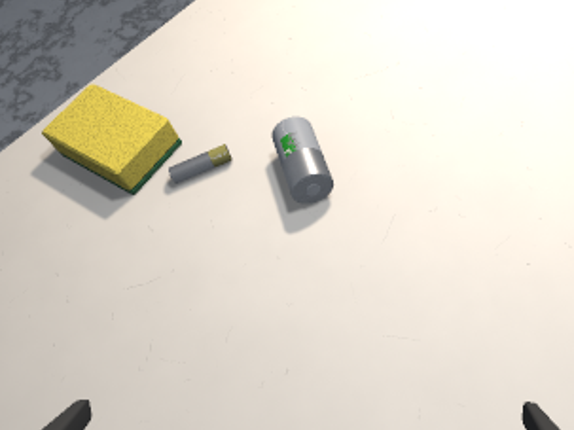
Q: Tell me how far into the scene the battery at pixel 302,160 sits, measured from the camera. I need it in m. Format: JSON
A: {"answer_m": 0.421}
Q: Camera-to-point at 235,254 range? I need it in m. Format: JSON
A: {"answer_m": 0.430}
Q: What is the distance between the camera and the sponge at pixel 112,137? I need it in m. Format: JSON
A: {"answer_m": 0.487}
Q: Camera-wise, the point at 38,19 or the point at 425,97, which is closer? Format: JSON
A: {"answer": "point at 425,97"}
Q: checking depth order, the point at 514,52 or the point at 436,398 nearer the camera? Format: JSON
A: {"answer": "point at 436,398"}
